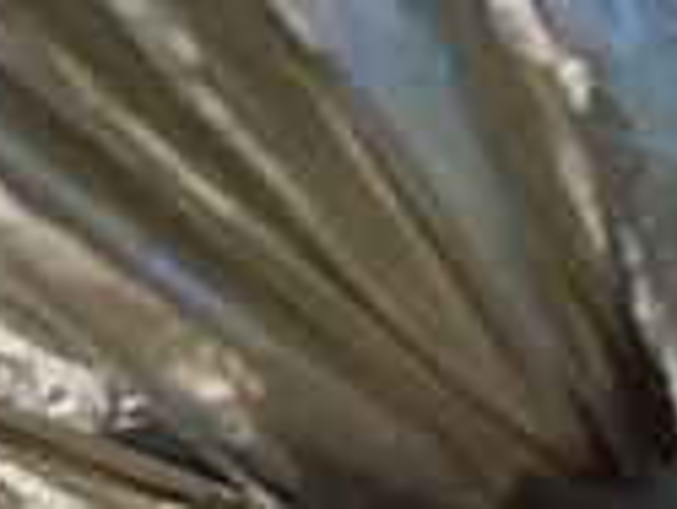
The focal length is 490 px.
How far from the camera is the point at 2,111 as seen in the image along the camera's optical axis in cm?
8.6

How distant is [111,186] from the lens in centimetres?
8.9

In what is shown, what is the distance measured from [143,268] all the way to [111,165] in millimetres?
19

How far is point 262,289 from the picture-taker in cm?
9.3

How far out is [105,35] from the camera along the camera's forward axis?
85mm

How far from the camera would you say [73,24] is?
0.085 m

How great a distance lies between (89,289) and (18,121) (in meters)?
0.030

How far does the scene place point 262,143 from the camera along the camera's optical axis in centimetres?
9.1

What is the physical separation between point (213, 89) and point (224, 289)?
0.036m

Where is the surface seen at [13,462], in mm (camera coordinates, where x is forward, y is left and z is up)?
(104, 65, -42)

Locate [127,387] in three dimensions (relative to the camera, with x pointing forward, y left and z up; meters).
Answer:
(0.094, 0.039, -0.025)

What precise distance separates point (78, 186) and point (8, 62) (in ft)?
0.076

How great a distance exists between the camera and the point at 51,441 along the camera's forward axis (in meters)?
0.097

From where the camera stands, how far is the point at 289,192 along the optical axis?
0.093 meters

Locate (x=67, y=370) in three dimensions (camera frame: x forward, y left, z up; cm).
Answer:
(9.3, 4.9, -2.1)

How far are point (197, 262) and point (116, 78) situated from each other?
0.034 metres

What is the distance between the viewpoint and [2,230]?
0.290ft
